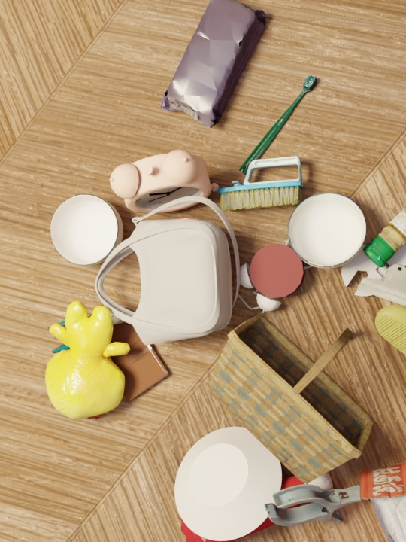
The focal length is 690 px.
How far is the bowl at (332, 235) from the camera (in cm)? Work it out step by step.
Edges: (287, 230), (367, 230)
True size across the view ≈ 12.1 cm
Apparent size = 367 − 287 = 80 px
Distance = focal length × true size ÷ apparent size = 690 × 12.1 ÷ 80 = 104.4 cm
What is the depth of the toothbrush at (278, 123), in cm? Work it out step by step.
Edges: (315, 76), (241, 173)
True size across the view ≈ 19.3 cm
Apparent size = √((315 − 241)² + (173 − 76)²) = 122 px
Distance = focal length × true size ÷ apparent size = 690 × 19.3 ÷ 122 = 109.2 cm
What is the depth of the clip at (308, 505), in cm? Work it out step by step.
Edges: (266, 508), (362, 500)
True size across the view ≈ 14.2 cm
Apparent size = √((362 − 266)² + (508 − 500)²) = 96 px
Distance = focal length × true size ÷ apparent size = 690 × 14.2 ÷ 96 = 102.1 cm
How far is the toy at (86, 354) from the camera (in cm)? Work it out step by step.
Edges: (78, 300), (78, 419)
True size across the view ≈ 18.6 cm
Apparent size = 419 − 300 = 119 px
Distance = focal length × true size ÷ apparent size = 690 × 18.6 ÷ 119 = 107.8 cm
